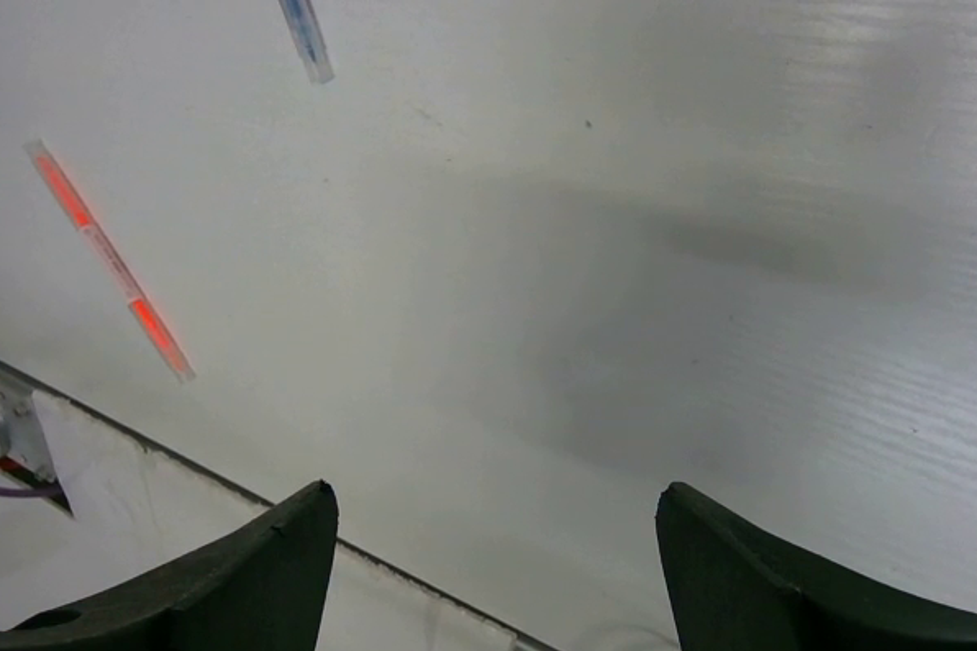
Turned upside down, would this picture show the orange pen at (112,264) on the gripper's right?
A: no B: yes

B: yes

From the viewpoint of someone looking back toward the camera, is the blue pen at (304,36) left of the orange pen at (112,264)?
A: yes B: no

A: yes

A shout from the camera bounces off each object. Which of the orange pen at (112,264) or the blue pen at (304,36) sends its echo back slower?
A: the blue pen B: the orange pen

B: the orange pen

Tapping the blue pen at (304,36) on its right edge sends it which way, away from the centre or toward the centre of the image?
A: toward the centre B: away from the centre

B: away from the centre

